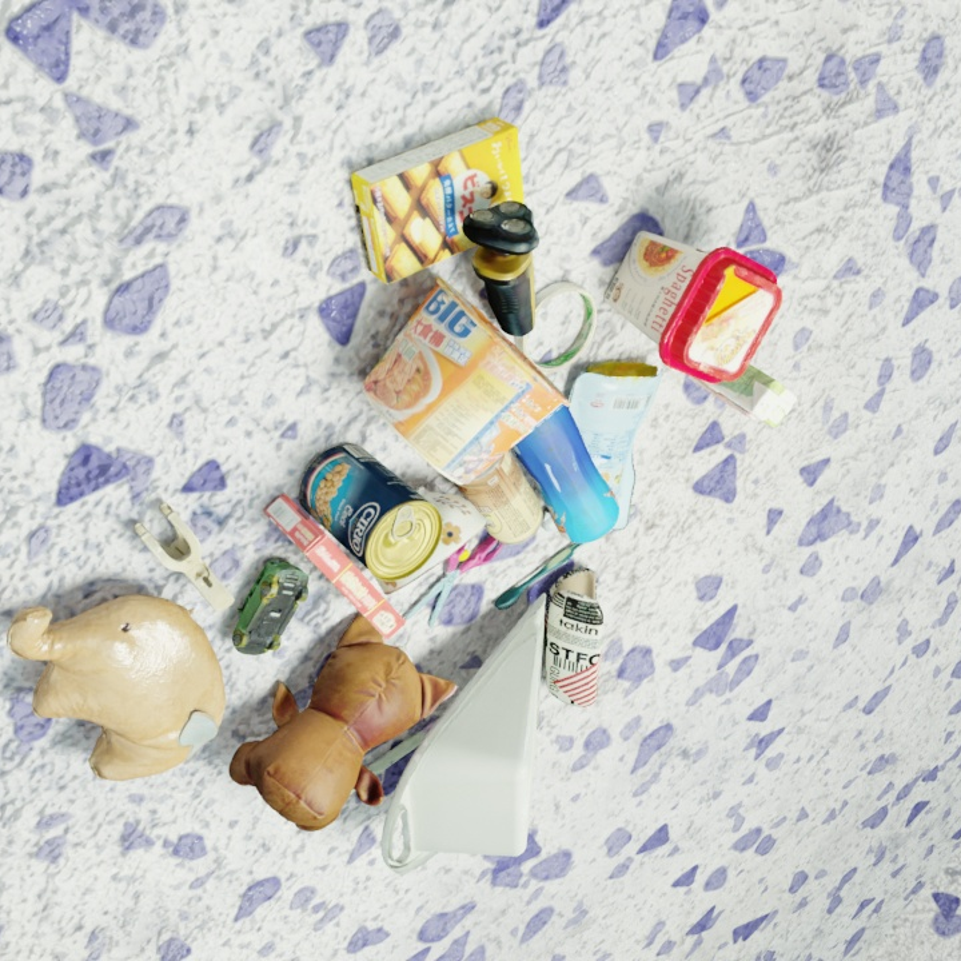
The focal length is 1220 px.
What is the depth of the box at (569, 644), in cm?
134.7
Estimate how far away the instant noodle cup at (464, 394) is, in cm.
100.3
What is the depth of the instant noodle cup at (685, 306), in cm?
112.6
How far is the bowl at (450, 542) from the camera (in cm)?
109.7
